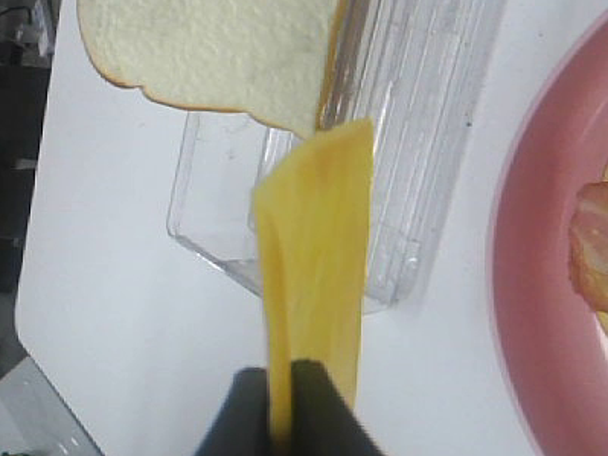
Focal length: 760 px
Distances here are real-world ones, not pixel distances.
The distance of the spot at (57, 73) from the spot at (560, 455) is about 529 mm.
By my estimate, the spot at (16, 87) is 1315 mm from the camera.
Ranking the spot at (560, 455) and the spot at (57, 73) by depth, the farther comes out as the spot at (57, 73).
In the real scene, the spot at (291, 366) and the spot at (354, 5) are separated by 279 mm, point to point.
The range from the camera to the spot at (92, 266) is 588 mm.
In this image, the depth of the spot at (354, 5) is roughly 363 mm.
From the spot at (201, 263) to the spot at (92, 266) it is 154 mm.
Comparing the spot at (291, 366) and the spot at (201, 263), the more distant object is the spot at (201, 263).
